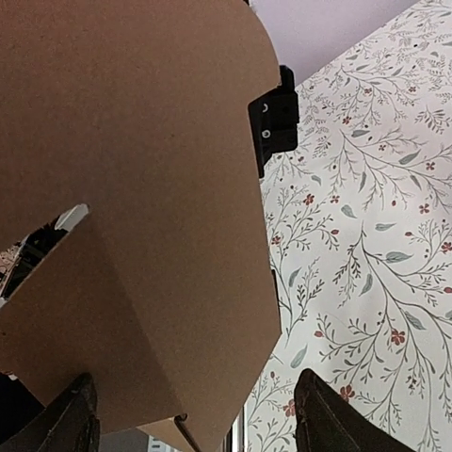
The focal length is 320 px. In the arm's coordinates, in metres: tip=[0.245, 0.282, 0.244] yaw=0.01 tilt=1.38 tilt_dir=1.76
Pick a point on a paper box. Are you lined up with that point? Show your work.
Paper box: pixel (36, 108)
Spot straight below the gripper: (195, 390)
Gap right in the picture ≈ 0.031 m (measured in the arm's xy plane; from this camera angle, the point appears left of the landing spot)
Gap up in the picture ≈ 0.027 m
Picture right, in the arm's axes = (cos(yaw), sin(yaw)) = (cos(0.01), sin(0.01)) = (1.000, 0.010)
Picture up, in the arm's axes = (-sin(yaw), cos(yaw)) = (-0.010, 1.000)
Move = gap right × picture right + gap up × picture up = 0.031 × (1.000, 0.010) + 0.027 × (-0.010, 1.000) = (0.031, 0.027) m
New position = tip + move = (0.245, 0.282) + (0.031, 0.027) = (0.276, 0.309) m
Distance to move = √(0.031² + 0.027²) = 0.041 m
Lined up (within 0.02 m)? 0.041 ≥ 0.02, so no
